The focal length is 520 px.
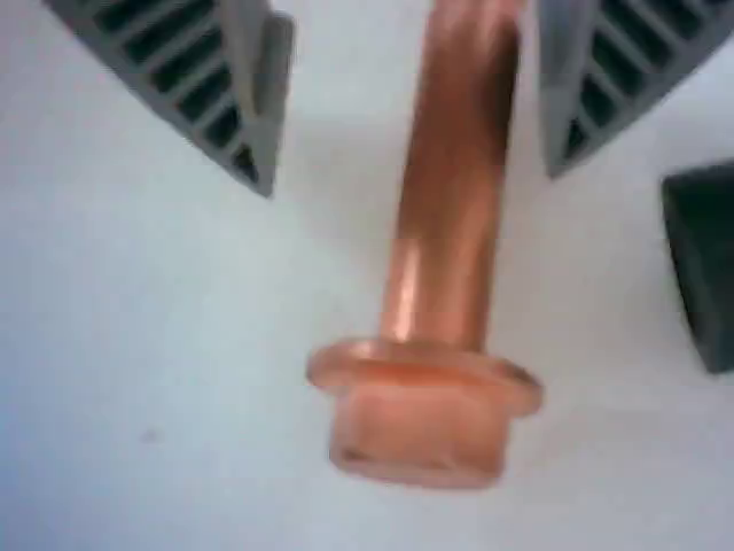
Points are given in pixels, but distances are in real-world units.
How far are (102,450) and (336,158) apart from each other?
10.1 cm

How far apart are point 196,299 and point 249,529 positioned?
7.0 centimetres

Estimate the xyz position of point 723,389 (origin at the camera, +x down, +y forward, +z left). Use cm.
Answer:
(3.4, 15.4, -10.6)

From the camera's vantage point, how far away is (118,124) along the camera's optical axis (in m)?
0.125

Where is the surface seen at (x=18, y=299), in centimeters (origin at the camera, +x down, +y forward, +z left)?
(0.6, 13.2, 8.8)

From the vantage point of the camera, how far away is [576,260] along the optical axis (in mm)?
143

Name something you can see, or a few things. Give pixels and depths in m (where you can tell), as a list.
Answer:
- copper bolt (447, 253)
- white sheet (139, 346): 0.137 m
- dark sleeve (699, 277)

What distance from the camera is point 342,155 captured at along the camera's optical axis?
131mm

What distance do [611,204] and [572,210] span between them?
1.1 centimetres

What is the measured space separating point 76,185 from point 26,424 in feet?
0.215

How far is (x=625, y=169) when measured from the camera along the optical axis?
0.458 ft

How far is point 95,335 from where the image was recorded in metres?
0.135

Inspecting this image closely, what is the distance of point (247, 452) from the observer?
0.478 feet

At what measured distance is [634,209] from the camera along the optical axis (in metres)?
0.142

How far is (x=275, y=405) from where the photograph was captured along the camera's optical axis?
144 millimetres
